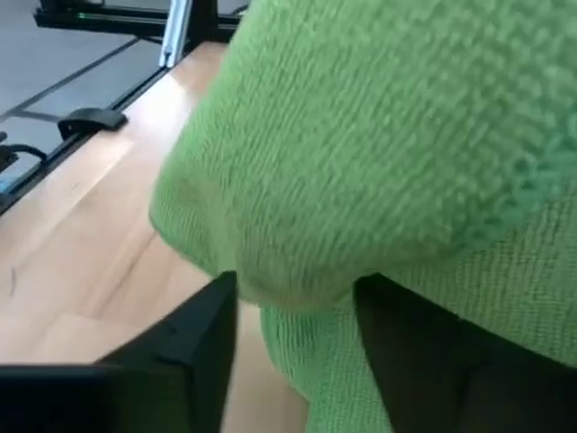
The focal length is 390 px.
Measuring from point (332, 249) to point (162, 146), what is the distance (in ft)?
0.912

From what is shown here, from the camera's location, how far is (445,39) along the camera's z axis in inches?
2.85

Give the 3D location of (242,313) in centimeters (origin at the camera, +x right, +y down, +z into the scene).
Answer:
(-2.5, 5.2, 20.6)

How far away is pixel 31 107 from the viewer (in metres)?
2.108

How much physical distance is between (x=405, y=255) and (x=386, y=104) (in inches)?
1.28

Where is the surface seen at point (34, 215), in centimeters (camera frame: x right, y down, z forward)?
(-17.4, 0.0, 25.2)

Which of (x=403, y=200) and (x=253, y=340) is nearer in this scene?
(x=403, y=200)

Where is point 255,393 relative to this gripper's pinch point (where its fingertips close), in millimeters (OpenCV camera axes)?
(-17, 60, 64)

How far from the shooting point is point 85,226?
0.814ft

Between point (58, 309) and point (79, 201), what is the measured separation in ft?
0.313

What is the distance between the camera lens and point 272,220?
92mm

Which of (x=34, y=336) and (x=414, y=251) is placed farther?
(x=34, y=336)

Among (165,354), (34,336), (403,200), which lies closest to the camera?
(165,354)

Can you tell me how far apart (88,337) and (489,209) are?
18.7 centimetres

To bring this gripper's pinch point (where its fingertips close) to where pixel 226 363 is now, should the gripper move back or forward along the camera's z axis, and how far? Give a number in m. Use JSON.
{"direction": "back", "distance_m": 0.023}

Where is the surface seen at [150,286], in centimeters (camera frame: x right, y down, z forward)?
(-7.8, 4.0, 21.5)

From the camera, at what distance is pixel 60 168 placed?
11.67 inches

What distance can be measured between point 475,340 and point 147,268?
0.195 metres

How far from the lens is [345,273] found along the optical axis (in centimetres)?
9.4

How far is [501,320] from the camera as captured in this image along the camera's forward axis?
0.096m

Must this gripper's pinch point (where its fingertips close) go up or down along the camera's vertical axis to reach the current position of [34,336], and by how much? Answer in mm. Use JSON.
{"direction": "down", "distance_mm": 41}

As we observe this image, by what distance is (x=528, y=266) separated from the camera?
0.091 metres

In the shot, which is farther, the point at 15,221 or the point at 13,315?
the point at 15,221

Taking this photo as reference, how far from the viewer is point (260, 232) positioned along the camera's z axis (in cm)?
9.4

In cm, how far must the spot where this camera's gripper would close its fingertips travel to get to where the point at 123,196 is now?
20.9

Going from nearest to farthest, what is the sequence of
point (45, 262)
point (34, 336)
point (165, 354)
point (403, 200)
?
point (165, 354) → point (403, 200) → point (34, 336) → point (45, 262)

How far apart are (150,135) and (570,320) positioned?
32.9 cm
